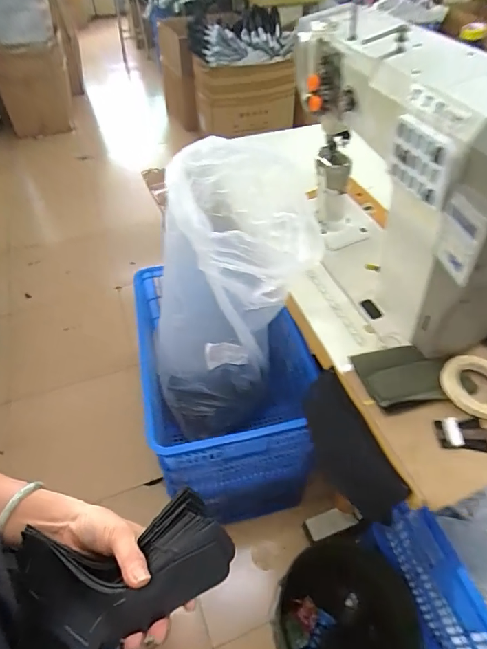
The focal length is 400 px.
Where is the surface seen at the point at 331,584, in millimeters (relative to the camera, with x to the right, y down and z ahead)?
(240, 713, 1088)

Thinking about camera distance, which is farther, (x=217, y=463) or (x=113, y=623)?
(x=217, y=463)

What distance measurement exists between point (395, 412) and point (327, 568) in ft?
2.167

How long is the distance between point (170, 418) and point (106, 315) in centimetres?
90.6

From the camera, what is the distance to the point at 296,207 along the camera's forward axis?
32.94 inches

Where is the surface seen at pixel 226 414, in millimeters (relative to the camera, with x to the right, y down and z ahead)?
(-43, 230, 1017)

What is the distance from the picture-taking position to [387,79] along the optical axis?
1.802 feet

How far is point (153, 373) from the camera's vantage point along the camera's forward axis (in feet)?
3.555

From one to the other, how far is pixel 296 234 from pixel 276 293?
132 millimetres

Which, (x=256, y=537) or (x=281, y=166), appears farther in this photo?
(x=256, y=537)

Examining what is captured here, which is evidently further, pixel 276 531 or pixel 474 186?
pixel 276 531

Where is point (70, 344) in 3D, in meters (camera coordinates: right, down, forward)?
(-0.764, 0.090, 1.755)

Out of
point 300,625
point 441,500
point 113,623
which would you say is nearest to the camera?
point 113,623

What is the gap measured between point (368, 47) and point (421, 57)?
0.077 meters

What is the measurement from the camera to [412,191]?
53.9 cm

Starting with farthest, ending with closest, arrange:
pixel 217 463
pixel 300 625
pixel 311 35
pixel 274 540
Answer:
pixel 274 540, pixel 300 625, pixel 217 463, pixel 311 35

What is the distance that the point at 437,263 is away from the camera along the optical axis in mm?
564

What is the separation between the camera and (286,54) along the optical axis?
240.0cm

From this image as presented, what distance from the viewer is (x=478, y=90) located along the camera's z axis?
49.9 centimetres

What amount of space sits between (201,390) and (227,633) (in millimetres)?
660

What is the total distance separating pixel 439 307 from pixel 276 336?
47.0cm

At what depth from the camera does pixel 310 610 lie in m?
1.056

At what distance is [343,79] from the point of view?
2.022 feet
